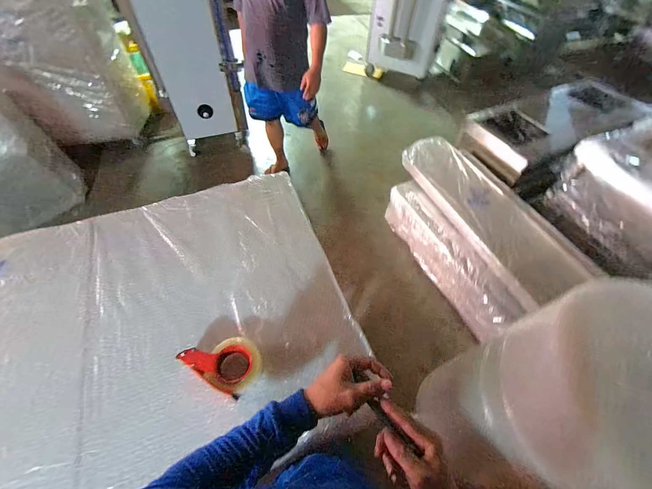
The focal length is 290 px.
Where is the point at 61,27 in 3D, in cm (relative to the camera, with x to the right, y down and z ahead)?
(-143.3, -117.7, 156.4)

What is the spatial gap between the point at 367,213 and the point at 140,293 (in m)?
1.565

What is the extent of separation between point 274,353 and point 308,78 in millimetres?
1357

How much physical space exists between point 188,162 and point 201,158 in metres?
0.111

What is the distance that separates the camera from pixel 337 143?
9.079ft

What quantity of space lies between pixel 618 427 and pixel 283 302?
0.736 m

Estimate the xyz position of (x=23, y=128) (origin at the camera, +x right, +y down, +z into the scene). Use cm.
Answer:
(-166.7, -63.7, 158.9)

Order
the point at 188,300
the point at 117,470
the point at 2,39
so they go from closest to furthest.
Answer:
the point at 117,470 < the point at 188,300 < the point at 2,39

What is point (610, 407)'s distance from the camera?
0.564 metres

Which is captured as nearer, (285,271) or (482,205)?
(285,271)

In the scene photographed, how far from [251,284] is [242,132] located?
1.910 m

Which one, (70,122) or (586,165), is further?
(70,122)

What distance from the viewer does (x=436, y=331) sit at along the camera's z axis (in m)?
1.651

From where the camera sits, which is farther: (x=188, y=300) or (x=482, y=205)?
(x=482, y=205)

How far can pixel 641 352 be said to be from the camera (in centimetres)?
60.2

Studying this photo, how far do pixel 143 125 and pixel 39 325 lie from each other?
218.2 centimetres

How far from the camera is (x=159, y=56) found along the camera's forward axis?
1772mm

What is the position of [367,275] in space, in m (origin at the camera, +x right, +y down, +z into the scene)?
(0.248, 0.189, 1.740)

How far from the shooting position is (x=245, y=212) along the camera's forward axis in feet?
3.055

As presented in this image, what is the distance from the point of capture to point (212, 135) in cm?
224.1

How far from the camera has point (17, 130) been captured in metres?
1.561

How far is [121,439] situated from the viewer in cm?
59.4

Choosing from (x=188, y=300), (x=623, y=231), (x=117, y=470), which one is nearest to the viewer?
(x=117, y=470)
